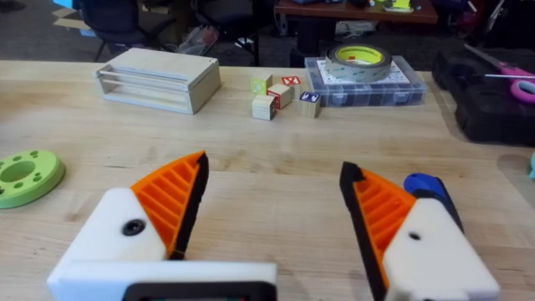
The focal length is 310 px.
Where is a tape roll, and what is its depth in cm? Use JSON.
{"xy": [357, 62], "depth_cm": 56.1}
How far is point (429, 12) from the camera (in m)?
1.261
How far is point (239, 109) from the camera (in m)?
0.523
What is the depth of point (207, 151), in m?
0.437
